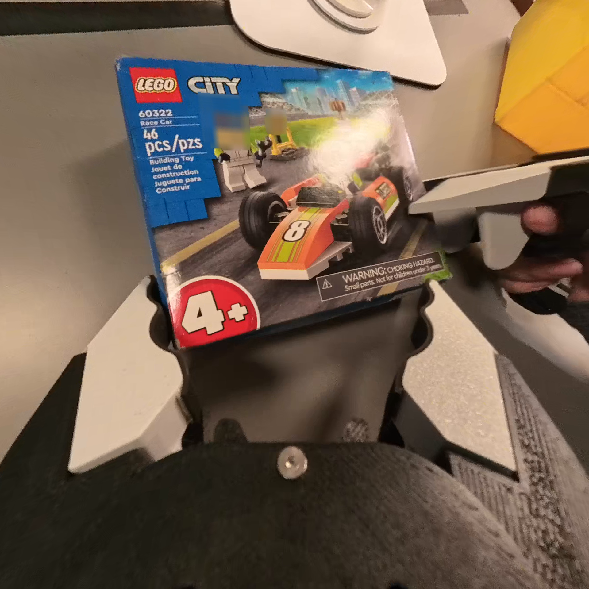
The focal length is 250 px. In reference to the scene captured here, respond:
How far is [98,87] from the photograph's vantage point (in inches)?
6.08

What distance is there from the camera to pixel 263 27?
202 mm

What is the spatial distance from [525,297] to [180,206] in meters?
0.259

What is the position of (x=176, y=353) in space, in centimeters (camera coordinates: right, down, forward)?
(-3.8, 1.9, 8.0)

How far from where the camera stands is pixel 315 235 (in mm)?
124

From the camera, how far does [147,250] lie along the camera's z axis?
0.468ft

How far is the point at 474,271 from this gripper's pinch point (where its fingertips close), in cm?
17.2

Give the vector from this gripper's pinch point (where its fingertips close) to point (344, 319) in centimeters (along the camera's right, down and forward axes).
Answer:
(3.4, 3.2, 1.9)

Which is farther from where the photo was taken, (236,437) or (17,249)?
(17,249)

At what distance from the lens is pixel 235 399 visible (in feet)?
0.457

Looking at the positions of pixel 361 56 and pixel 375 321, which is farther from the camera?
pixel 361 56

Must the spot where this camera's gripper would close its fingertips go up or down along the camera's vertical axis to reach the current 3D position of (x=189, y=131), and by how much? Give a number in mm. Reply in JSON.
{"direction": "up", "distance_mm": 59}

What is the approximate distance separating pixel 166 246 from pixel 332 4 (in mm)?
290

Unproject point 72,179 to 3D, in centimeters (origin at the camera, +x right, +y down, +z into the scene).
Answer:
(-12.5, -6.5, 13.9)

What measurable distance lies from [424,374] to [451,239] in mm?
167

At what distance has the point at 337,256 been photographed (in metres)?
0.126

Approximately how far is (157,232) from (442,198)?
14.7cm

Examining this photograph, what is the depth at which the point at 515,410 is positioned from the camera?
0.210ft

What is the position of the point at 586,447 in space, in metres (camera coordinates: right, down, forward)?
(0.249, 0.130, 0.211)

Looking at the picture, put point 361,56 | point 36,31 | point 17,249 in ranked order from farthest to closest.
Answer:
point 361,56
point 36,31
point 17,249

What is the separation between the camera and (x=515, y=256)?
156mm

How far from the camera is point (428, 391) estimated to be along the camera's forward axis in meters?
0.068

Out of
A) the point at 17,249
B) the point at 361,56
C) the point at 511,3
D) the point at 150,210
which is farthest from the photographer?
the point at 511,3

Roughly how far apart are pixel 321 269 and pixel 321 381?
7.5cm

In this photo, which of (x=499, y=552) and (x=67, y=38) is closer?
(x=499, y=552)

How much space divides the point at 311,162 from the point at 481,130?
26.5cm

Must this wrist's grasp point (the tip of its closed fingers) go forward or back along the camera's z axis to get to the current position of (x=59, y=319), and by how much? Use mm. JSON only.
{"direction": "back", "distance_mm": 29}
